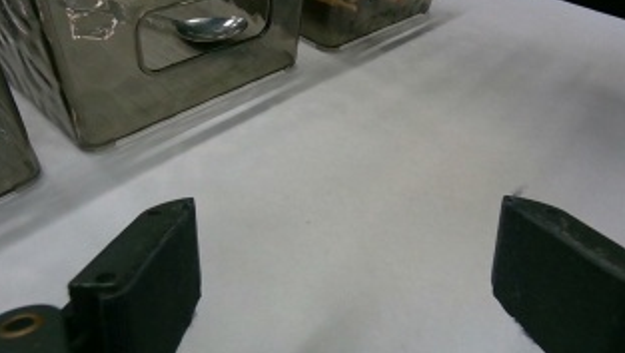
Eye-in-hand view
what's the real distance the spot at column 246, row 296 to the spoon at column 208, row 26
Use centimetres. 19.3cm.
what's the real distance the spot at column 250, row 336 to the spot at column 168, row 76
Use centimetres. 13.4cm.
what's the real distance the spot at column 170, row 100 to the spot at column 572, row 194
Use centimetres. 21.9cm.
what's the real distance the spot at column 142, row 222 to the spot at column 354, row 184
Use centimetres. 14.2cm.
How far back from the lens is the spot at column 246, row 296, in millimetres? 162mm.
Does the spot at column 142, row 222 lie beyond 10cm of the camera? No.
